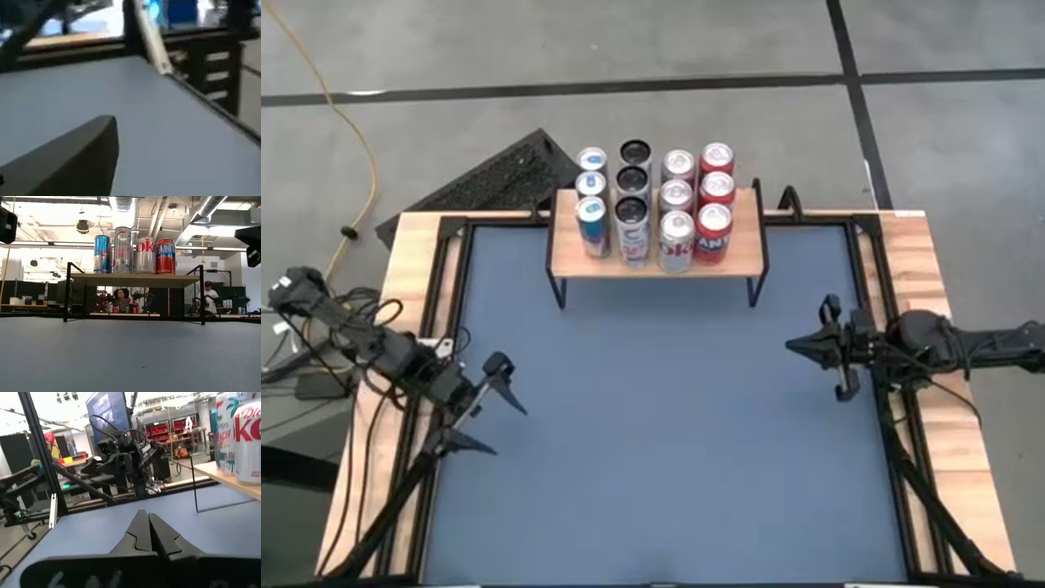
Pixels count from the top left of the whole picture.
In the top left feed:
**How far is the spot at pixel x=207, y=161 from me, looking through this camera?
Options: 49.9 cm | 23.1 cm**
49.9 cm

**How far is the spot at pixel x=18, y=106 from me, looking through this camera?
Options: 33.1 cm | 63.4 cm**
63.4 cm

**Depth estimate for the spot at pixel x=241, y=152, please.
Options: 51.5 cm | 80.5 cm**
51.5 cm

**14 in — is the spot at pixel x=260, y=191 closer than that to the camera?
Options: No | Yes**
No

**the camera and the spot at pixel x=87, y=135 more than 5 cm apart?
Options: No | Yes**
Yes

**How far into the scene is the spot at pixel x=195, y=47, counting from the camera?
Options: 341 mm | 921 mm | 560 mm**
921 mm

